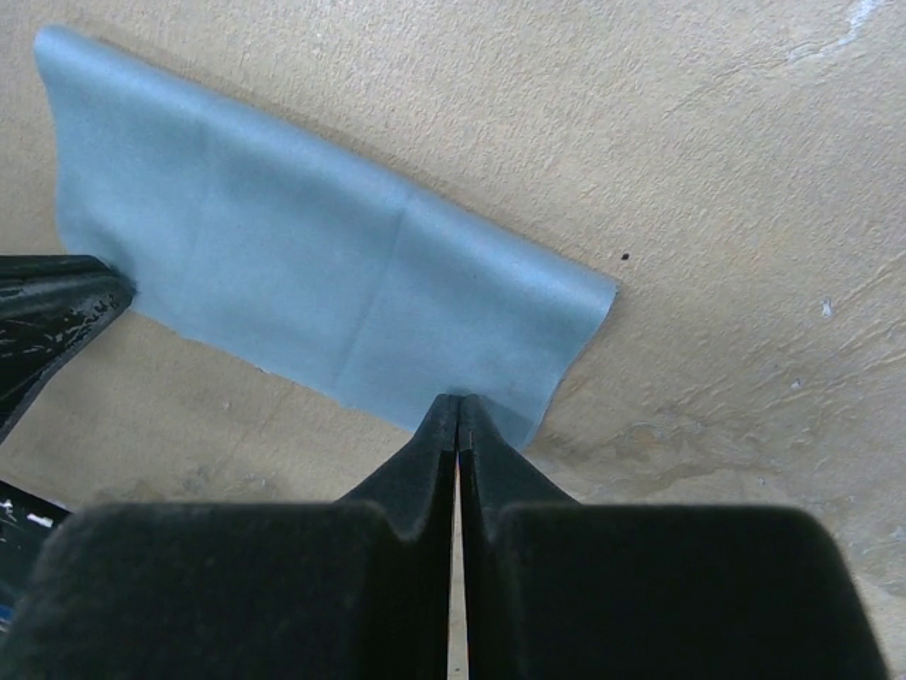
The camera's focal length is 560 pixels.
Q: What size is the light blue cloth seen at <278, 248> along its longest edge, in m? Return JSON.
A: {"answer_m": 0.14}
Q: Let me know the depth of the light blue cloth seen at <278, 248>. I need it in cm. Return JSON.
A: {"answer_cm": 14}
